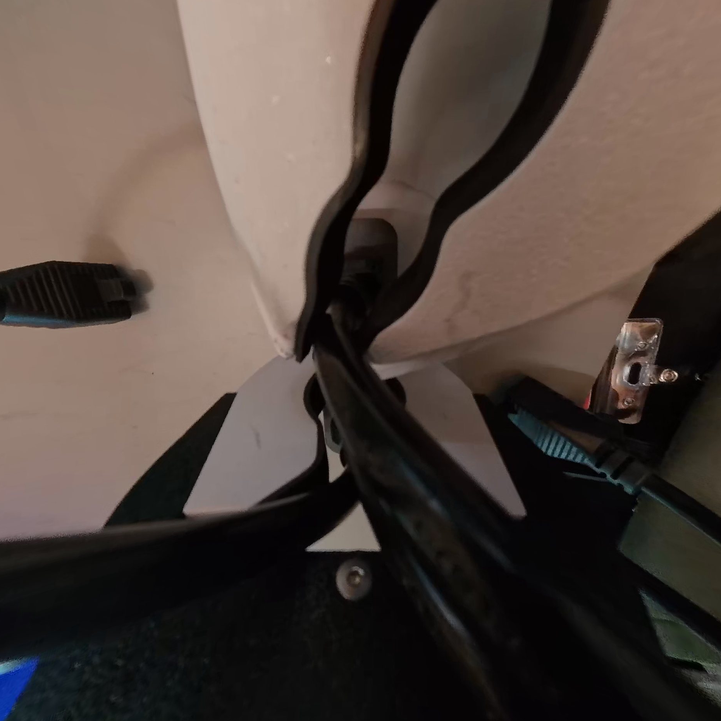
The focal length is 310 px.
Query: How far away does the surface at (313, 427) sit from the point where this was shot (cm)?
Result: 8.1 centimetres
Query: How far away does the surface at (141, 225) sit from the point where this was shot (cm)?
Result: 15.1 centimetres
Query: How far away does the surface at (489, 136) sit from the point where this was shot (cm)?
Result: 13.5 centimetres
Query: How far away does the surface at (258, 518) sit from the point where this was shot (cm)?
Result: 5.7 centimetres
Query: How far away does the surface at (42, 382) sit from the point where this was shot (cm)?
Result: 18.6 centimetres
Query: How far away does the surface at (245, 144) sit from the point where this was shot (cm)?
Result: 4.1 centimetres
